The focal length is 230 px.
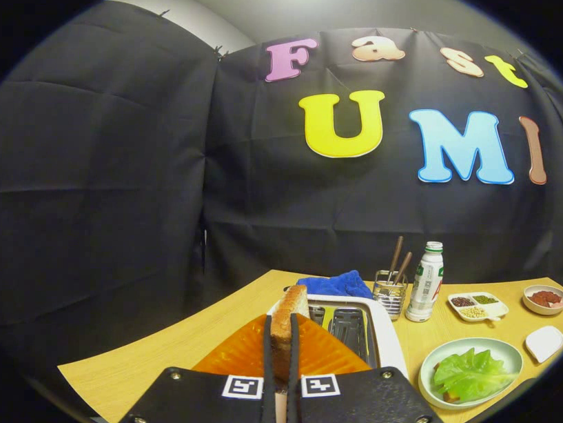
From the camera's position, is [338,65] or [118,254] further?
[338,65]

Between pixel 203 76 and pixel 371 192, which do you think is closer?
pixel 371 192

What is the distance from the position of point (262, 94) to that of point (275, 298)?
3.034 feet

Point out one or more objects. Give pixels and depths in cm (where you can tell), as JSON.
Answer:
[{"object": "round bowl", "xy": [546, 299]}, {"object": "wire holder", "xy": [389, 298]}, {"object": "small divided dish", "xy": [479, 306]}, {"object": "leafy greens", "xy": [471, 374]}, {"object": "wooden table", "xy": [147, 367], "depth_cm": 21.0}, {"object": "white bottle", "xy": [426, 281], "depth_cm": 37.4}]

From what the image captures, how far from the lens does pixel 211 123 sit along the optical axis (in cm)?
96.4

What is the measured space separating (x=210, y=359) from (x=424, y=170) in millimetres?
762

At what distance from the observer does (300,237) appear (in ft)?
2.591

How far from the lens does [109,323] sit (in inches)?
20.07

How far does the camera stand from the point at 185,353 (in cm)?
26.9

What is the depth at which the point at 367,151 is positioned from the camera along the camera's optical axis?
27.63 inches

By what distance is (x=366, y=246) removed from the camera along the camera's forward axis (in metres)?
0.689

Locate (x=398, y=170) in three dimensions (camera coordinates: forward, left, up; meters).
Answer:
(0.656, -0.379, 0.158)

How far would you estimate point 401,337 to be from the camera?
1.047ft

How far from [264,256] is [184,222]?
14.59 inches

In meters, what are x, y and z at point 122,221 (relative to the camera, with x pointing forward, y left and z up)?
(0.621, 0.534, -0.025)

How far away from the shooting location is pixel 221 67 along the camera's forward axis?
97.4 cm

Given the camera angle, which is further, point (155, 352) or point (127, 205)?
point (127, 205)

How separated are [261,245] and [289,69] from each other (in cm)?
91.0
